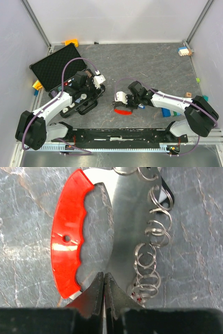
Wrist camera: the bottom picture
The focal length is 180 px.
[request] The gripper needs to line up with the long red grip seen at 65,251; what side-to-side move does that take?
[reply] Left by 1.4 in.
